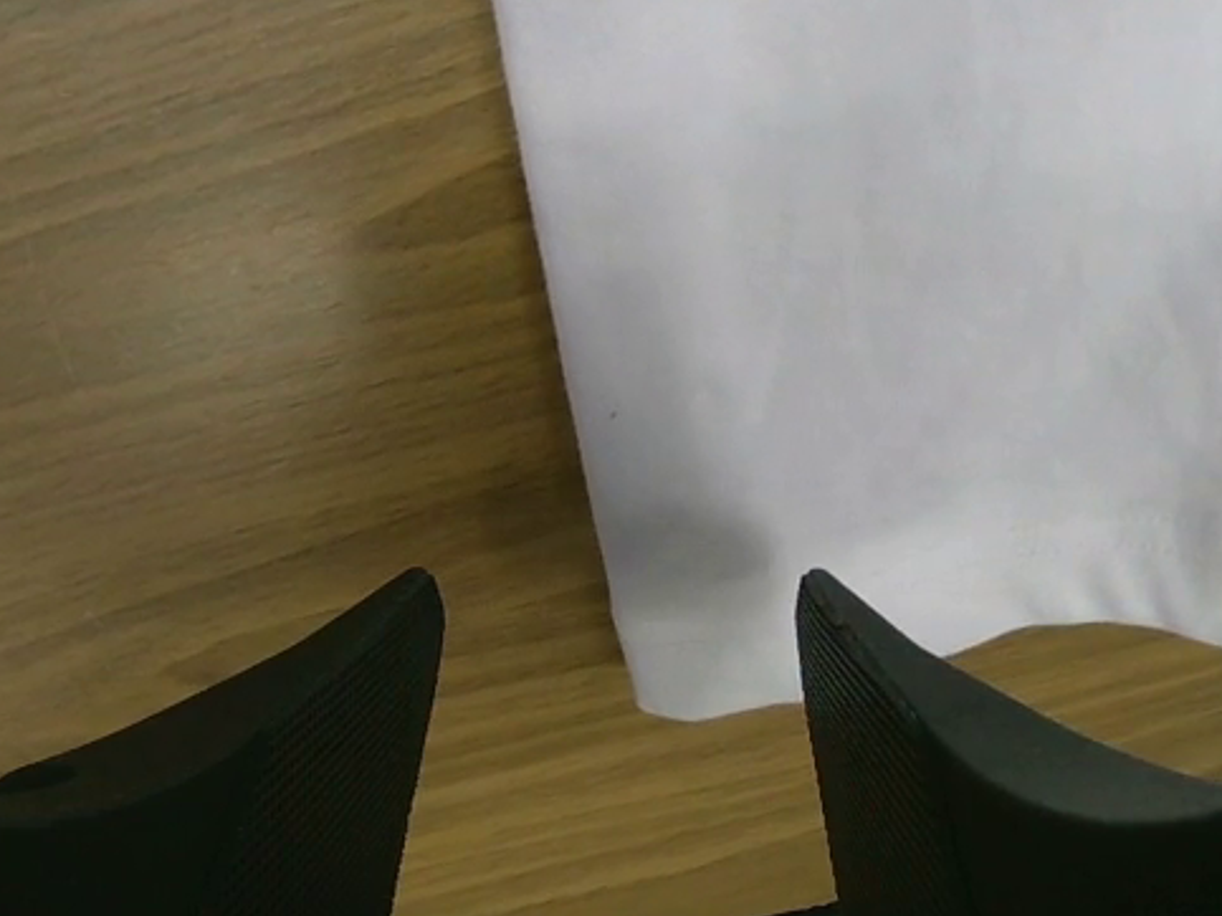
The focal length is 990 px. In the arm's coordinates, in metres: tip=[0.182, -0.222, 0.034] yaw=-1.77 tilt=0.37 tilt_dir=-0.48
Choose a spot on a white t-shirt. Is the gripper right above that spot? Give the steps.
White t-shirt: at (998, 198)
Going straight down, the gripper lands at: (603, 522)
Gap right in the image ≈ 0.060 m
Gap up in the image ≈ 0.052 m
Image right, in the arm's axes = (cos(yaw), sin(yaw)) = (cos(-1.77), sin(-1.77)) = (-0.198, -0.980)
Image up, in the arm's axes = (-sin(yaw), cos(yaw)) = (0.980, -0.198)
Move = gap right · image right + gap up · image up = 0.060 · (-0.198, -0.980) + 0.052 · (0.980, -0.198) = (0.039, -0.069) m
New position = tip + move = (0.182, -0.222) + (0.039, -0.069) = (0.221, -0.291) m
Length of the move = √(0.039² + (-0.069)²) = 0.079 m
Lined up (within 0.02 m)? 0.079 ≥ 0.02, so no
